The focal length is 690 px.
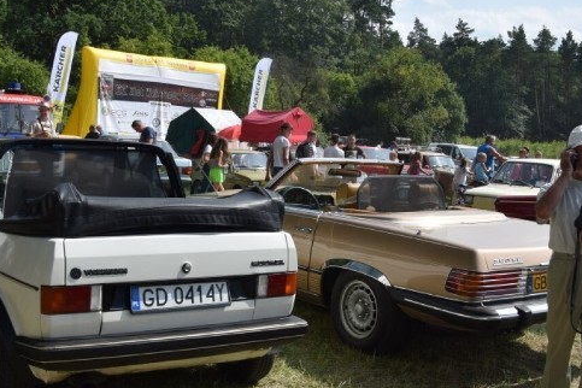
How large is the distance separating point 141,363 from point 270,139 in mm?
18935

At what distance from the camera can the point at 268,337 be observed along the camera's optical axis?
3.85 m

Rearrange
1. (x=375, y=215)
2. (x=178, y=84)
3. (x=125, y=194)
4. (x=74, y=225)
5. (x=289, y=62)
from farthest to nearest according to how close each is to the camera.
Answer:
(x=289, y=62)
(x=178, y=84)
(x=375, y=215)
(x=125, y=194)
(x=74, y=225)

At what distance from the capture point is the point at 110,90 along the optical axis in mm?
19937

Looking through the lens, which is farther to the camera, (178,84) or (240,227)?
(178,84)

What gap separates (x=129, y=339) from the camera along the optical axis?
3458 millimetres

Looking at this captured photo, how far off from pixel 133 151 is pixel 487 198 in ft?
21.9

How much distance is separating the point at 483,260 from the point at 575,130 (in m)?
1.08

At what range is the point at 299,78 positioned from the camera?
57.5m

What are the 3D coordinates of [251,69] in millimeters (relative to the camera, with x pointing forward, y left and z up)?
(51430, 3008, 9450)

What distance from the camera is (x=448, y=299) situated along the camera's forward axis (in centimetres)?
460

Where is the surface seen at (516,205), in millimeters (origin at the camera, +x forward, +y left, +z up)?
(9520, -3127, -153)

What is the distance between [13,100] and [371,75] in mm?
45802

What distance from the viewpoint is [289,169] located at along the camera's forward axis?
6.37 m

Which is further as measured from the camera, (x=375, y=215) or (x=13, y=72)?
(x=13, y=72)

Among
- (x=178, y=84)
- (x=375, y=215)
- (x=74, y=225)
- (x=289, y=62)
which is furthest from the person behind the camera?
(x=289, y=62)

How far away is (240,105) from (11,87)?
34.2m

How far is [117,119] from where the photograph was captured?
2005cm

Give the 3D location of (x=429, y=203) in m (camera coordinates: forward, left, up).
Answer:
(6.11, -1.23, -0.08)

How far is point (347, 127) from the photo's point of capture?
60.5 m

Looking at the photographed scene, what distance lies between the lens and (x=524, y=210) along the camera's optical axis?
939cm

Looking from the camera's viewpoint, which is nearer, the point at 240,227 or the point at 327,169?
the point at 240,227

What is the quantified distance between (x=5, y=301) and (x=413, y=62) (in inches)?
2223
